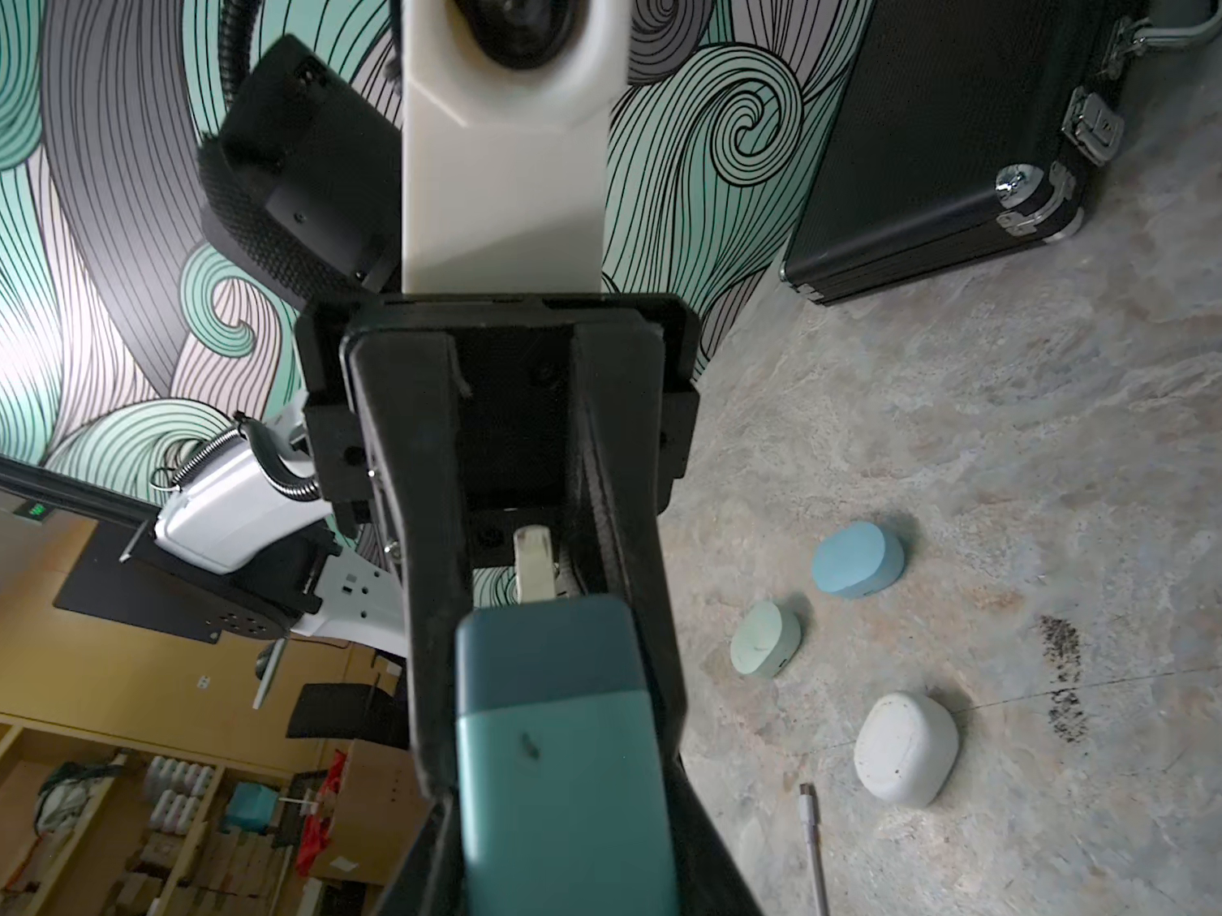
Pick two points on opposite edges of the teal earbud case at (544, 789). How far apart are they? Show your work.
Real span: about 2.6 cm
Opposite edges: (459, 795), (663, 782)
Span in the image = sqrt((663 - 459)^2 + (795 - 782)^2) = 204 px
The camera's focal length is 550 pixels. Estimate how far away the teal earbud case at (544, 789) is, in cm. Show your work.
Depth = focal length * real span / span in the image = 550 * 2.6 / 204 = 7.0 cm
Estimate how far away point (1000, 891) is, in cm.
26.1
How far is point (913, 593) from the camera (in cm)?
35.2
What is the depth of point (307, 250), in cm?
18.6
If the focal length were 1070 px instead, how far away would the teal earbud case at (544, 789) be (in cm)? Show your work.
Depth = focal length * real span / span in the image = 1070 * 2.6 / 204 = 13.6 cm
